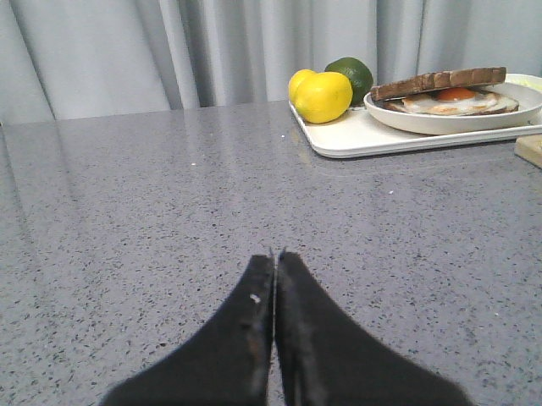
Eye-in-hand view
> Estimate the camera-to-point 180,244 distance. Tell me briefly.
I'd estimate 29.9 cm.
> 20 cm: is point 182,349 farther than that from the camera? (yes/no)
No.
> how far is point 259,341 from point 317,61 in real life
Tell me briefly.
Best guess: 69.4 cm.
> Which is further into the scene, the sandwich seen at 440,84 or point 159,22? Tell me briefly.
Point 159,22.
